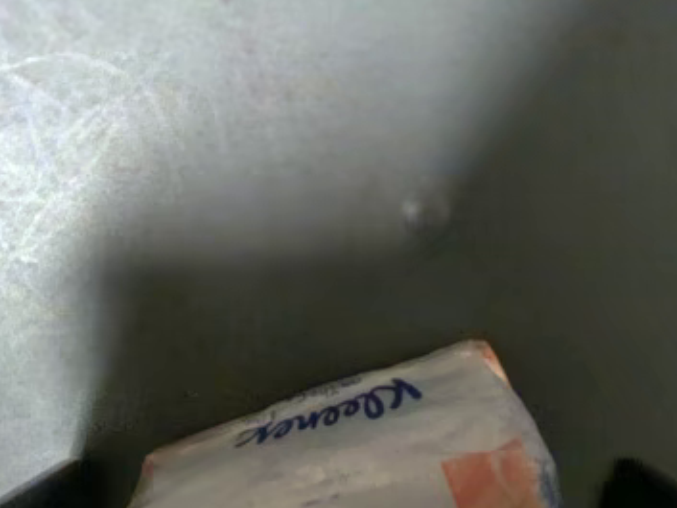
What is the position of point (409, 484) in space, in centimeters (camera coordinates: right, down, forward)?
(0.8, 2.6, 7.0)

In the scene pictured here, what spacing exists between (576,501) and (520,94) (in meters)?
0.071

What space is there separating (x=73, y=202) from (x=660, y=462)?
0.103m

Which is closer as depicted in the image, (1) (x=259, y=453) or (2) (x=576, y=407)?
(1) (x=259, y=453)

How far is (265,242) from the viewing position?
0.088m

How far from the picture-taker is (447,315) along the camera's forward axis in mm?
94

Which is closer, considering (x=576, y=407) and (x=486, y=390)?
(x=486, y=390)

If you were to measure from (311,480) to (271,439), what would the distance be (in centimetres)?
1.0

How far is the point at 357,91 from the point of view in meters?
0.081

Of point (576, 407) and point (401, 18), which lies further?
point (576, 407)

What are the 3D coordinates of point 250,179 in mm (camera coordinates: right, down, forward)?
(-12, -10, 84)

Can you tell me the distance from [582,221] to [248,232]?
49mm

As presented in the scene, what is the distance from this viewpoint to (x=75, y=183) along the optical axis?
82 mm

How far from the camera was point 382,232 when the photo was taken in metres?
0.089

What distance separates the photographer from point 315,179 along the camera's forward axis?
0.085 metres

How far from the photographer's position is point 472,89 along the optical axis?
0.273 ft

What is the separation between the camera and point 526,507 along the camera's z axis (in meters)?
0.070

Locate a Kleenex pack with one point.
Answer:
(338, 503)
